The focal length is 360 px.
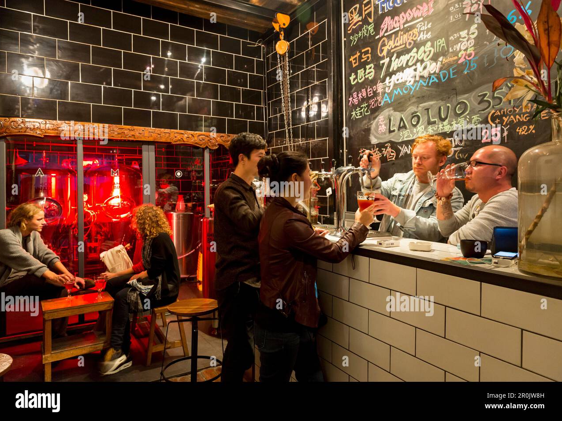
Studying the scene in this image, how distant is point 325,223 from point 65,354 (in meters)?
2.58

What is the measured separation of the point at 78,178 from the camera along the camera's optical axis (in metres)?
3.96

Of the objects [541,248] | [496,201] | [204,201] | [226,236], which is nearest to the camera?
[541,248]

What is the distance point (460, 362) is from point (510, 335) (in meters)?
0.21

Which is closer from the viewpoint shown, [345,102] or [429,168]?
[429,168]

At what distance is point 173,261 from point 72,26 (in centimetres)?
267

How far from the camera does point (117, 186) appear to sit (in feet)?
13.9

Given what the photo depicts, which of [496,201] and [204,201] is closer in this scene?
[496,201]

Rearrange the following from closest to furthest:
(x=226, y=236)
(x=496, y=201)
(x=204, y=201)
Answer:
1. (x=496, y=201)
2. (x=226, y=236)
3. (x=204, y=201)

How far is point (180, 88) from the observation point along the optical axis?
14.0ft

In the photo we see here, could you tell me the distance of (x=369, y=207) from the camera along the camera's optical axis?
1.73m

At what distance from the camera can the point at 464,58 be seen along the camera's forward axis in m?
2.31

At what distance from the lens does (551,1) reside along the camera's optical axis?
984 mm

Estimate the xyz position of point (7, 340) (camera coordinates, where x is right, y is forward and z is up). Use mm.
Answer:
(-2722, 3586, -1295)

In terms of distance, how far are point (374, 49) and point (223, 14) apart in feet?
6.88

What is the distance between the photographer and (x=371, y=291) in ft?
5.16

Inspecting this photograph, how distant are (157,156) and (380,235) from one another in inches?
126

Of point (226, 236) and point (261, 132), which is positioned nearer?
point (226, 236)

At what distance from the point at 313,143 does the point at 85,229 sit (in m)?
2.72

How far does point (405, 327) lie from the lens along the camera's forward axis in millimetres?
1404

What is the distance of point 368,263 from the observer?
5.22ft

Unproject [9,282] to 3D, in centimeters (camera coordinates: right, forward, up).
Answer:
(-262, 347, -69)

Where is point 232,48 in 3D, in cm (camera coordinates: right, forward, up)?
(-61, 456, 204)
